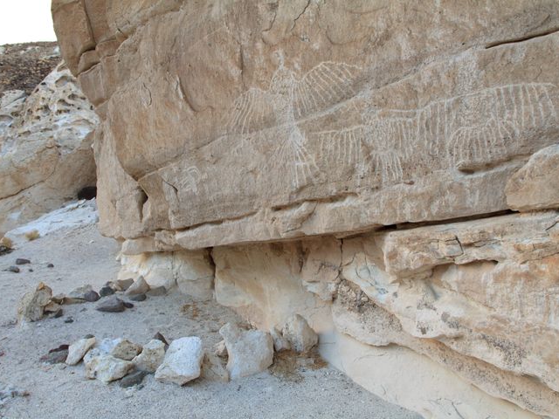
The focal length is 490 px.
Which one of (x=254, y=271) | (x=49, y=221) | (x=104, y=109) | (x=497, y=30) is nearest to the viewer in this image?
(x=497, y=30)

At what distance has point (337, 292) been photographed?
3.45 m

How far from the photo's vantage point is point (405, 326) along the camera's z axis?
109 inches

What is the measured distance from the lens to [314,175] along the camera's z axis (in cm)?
300

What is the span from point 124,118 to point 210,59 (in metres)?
1.16

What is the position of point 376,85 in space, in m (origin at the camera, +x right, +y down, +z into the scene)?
(0.54, -0.69, 2.72)

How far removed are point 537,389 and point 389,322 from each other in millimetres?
984

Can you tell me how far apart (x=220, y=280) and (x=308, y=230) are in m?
1.90

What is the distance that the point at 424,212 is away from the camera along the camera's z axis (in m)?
2.52

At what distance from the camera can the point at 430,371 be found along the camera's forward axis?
2828 millimetres

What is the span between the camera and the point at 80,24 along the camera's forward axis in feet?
15.3

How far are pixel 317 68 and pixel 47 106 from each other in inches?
338

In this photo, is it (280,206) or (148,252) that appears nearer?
(280,206)

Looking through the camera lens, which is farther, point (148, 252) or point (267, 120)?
point (148, 252)

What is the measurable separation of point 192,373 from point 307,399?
0.73 metres

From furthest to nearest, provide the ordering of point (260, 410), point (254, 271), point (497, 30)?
point (254, 271) > point (260, 410) > point (497, 30)

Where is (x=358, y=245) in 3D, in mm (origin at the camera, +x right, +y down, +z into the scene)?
(535, 245, 3298)

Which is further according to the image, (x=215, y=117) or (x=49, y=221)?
(x=49, y=221)

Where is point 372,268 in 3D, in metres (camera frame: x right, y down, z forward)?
(0.61, 0.38, 3.18)

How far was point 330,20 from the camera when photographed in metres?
2.87

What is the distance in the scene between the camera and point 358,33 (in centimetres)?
278

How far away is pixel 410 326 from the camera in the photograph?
2.72 metres

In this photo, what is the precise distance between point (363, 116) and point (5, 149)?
30.8 feet
